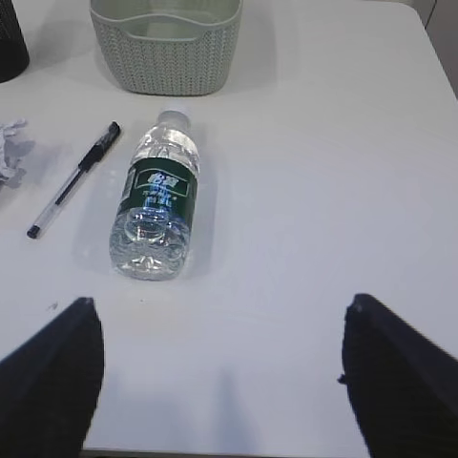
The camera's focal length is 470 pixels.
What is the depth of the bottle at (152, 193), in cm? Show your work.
True size ≈ 5.5 cm
Opposite edges: (124, 188), (194, 201)
Size in pixels = sqrt((194 - 124)^2 + (201 - 188)^2) = 71 px
Distance = focal length * true size / size in pixels = 470 * 5.5 / 71 = 36.4 cm
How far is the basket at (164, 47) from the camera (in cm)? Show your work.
True size ≈ 13.4 cm
Opposite edges: (101, 48), (234, 48)
Size in pixels = 234 - 101 = 133 px
Distance = focal length * true size / size in pixels = 470 * 13.4 / 133 = 47.4 cm
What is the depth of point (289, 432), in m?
0.309
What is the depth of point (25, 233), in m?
0.400
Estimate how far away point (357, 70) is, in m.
0.564
